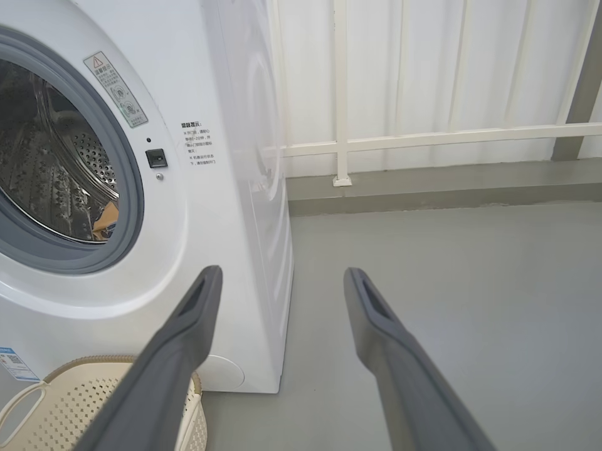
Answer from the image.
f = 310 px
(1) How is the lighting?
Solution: Bright, soft and fairly even.
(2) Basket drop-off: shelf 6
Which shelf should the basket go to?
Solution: The basket should go to shelf 6.
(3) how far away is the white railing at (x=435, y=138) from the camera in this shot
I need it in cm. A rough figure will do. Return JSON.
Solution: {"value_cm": 108}
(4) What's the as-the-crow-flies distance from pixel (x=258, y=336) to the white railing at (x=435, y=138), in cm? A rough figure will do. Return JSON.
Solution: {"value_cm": 94}
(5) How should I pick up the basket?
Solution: Grip it by its handle or rim and lift it gently, keeping it level.
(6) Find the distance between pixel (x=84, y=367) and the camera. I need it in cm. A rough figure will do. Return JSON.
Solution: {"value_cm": 48}
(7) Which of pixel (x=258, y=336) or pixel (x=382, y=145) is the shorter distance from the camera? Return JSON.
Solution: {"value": "pixel (x=258, y=336)"}
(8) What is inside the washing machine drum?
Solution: A small orange-brown item is in the drum.
